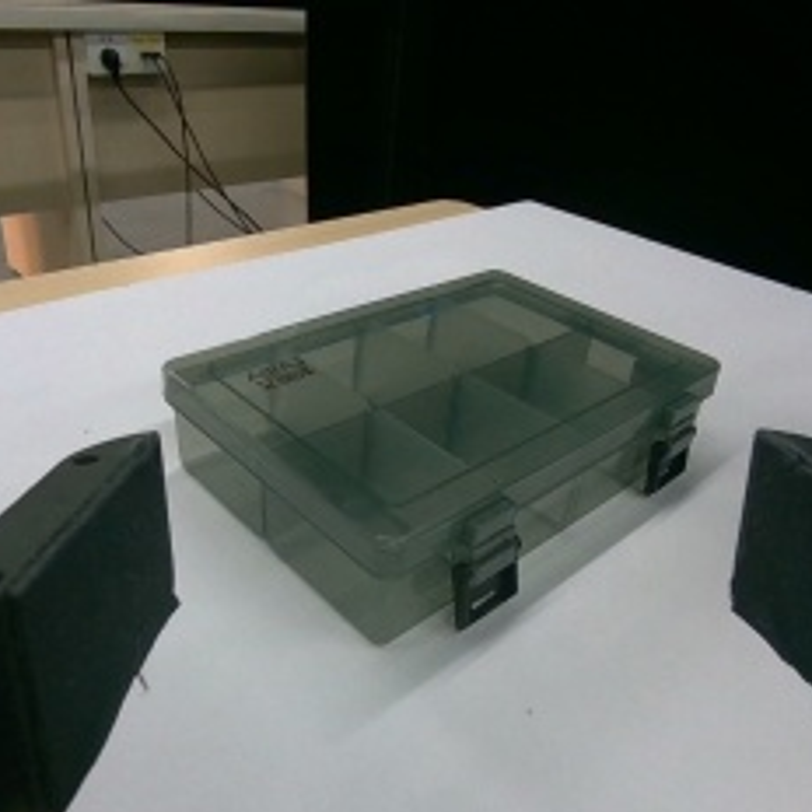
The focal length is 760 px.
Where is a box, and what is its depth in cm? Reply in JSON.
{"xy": [414, 467], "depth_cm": 26.4}
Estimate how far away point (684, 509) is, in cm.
31.5
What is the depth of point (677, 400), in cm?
30.7
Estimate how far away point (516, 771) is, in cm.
20.6
